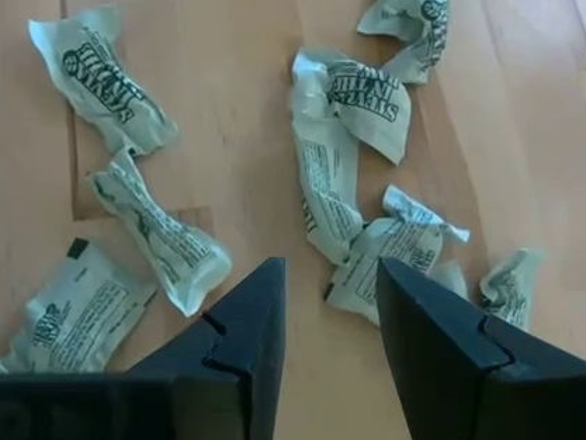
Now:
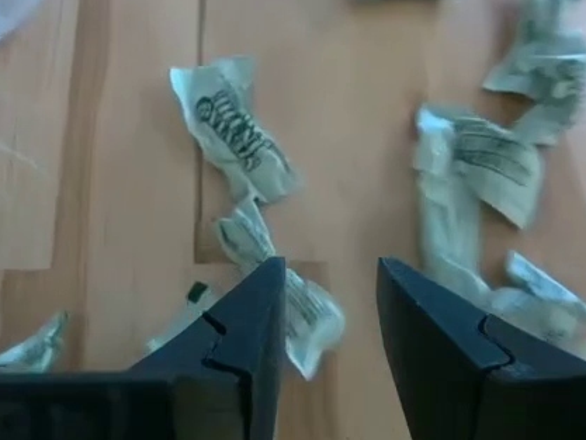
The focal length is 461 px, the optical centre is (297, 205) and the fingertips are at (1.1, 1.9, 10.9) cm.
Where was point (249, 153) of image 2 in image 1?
[122, 106]
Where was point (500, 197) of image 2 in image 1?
[375, 134]
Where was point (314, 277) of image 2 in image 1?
[195, 223]
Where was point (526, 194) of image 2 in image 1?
[398, 130]
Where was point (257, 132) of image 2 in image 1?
[128, 84]
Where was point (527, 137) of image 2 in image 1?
[397, 76]
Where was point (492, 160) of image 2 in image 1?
[365, 100]
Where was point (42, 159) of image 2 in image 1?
out of view
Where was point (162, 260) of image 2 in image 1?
[38, 220]
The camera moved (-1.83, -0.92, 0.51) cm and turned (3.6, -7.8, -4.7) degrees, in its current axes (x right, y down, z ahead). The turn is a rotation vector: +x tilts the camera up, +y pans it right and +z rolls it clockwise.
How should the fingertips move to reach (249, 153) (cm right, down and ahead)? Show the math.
In image 1: (122, 106)
Lens distortion: small
Corrected for the turn = (122, 106) rotated by (-3.6, 7.8, 4.7) degrees = (199, 128)
Shift in x = 199 - 249 = -50 px
Pixels from centre = 199 - 297 = -98 px
Depth = (focal length * move right - pixels from centre * move ahead) / shift = (461 * (-1.83) - (-98) * 0.51) / (-50) = (-843.63 - (-49.98)) / (-50) = -793.65 / (-50) = 15.9 cm
Right of the camera = (x - centre x) * depth / focal length = (249 - 297) * 15.9 / 461 = -1.7 cm
Down from the camera = (y - centre y) * depth / focal length = (153 - 205) * 15.9 / 461 = -1.8 cm
Offset = (right, down, depth) - fingertips = (-1.7, -1.8, 15.9) - (1.1, 1.9, 10.9) = (-2.8, -3.7, 5.0) cm
Between the fingers? no
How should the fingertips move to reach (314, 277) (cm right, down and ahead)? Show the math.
In image 1: (195, 223)
Lens distortion: small
Corrected for the turn = (195, 223) rotated by (-3.6, 7.8, 4.7) degrees = (257, 246)
Shift in x = 257 - 314 = -57 px
Pixels from centre = 257 - 297 = -40 px
Depth = (focal length * move right - pixels from centre * move ahead) / shift = (461 * (-1.83) - (-40) * 0.51) / (-57) = (-843.63 - (-20.4)) / (-57) = -823.23 / (-57) = 14.4 cm
Right of the camera = (x - centre x) * depth / focal length = (314 - 297) * 14.4 / 461 = 0.5 cm
Down from the camera = (y - centre y) * depth / focal length = (277 - 205) * 14.4 / 461 = 2.2 cm
Offset = (right, down, depth) - fingertips = (0.5, 2.2, 14.4) - (1.1, 1.9, 10.9) = (-0.6, 0.3, 3.5) cm
Between the fingers? no
